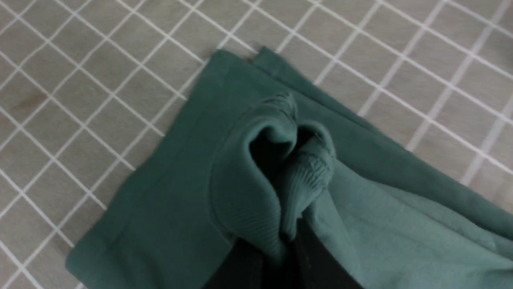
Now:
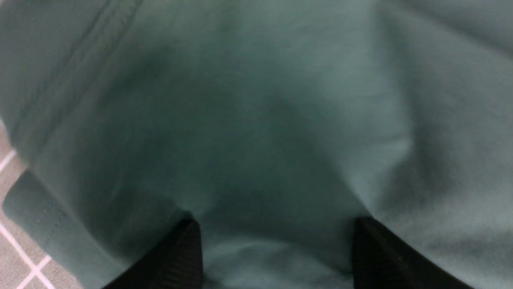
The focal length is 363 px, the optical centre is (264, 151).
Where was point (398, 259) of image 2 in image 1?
on the gripper
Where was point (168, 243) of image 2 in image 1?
on the gripper
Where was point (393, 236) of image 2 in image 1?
on the gripper
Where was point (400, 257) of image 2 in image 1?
on the gripper
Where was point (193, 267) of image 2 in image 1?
on the gripper
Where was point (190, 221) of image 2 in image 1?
on the gripper
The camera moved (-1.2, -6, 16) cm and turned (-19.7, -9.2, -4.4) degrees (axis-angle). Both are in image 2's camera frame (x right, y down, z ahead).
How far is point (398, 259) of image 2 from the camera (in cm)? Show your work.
Match in image 1: it moves with the camera, so can't triangulate
Depth by eye ≈ 8.7 cm
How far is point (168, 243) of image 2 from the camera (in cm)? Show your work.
Match in image 1: it moves with the camera, so can't triangulate
Depth by eye ≈ 9.7 cm
